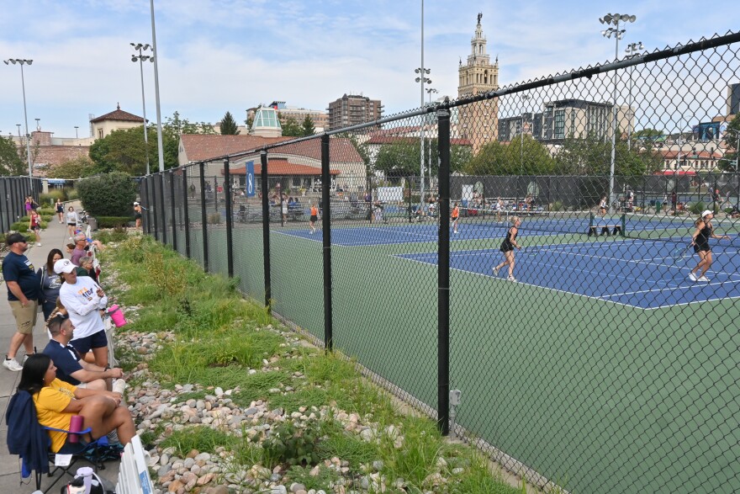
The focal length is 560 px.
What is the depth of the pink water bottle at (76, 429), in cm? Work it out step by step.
Edges: (77, 415), (73, 443)
Physical span ≈ 21.7 cm
Span in the image = √((77 − 73)² + (443 − 415)²) = 28 px
Depth = focal length × physical span ÷ span in the image = 560 × 21.7 ÷ 28 = 434.0 cm
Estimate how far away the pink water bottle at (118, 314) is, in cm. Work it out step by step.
Edges: (112, 305), (122, 326)
Physical span ≈ 30.3 cm
Span in the image = √((122 − 112)² + (326 − 305)²) = 23 px
Depth = focal length × physical span ÷ span in the image = 560 × 30.3 ÷ 23 = 737.7 cm
